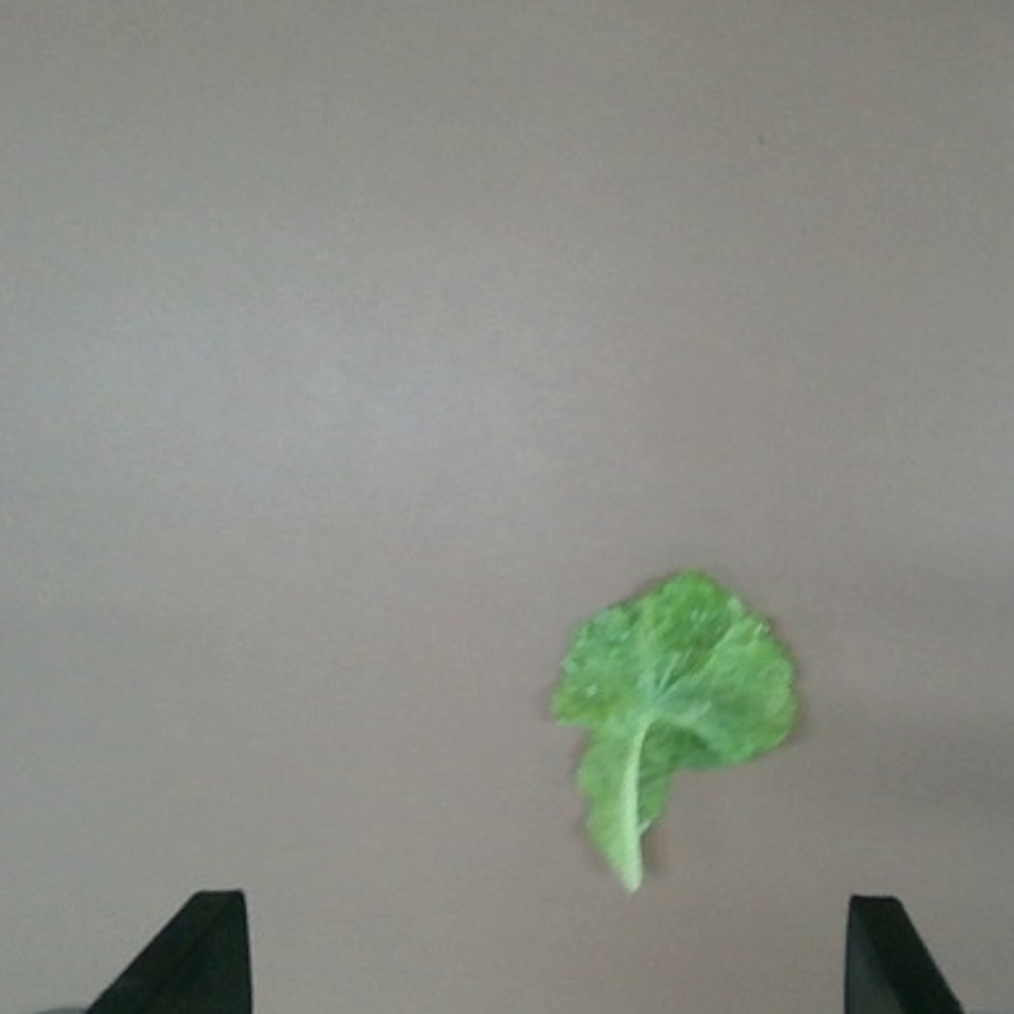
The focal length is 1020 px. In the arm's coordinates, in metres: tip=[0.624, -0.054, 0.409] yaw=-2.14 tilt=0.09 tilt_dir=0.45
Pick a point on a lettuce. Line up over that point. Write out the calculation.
Lettuce: pixel (674, 695)
Where the gripper would land: (652, 653)
Offset right in the picture: about 0.012 m
Offset up in the picture: about -0.023 m
Picture right, in the arm's axes = (cos(yaw), sin(yaw)) = (cos(-2.14), sin(-2.14)) = (-0.539, -0.842)
Picture up, in the arm's axes = (-sin(yaw), cos(yaw)) = (0.842, -0.539)
Move = offset right * picture right + offset up * picture up = 0.012 * (-0.539, -0.842) + (-0.023) * (0.842, -0.539) = (-0.026, 0.002) m
Target = tip + move = (0.624, -0.054) + (-0.026, 0.002) = (0.598, -0.052) m
Distance to move = sqrt((-0.026)^2 + 0.002^2) = 0.026 m
Lined up already (within 0.02 m)? 0.026 >= 0.02, so no
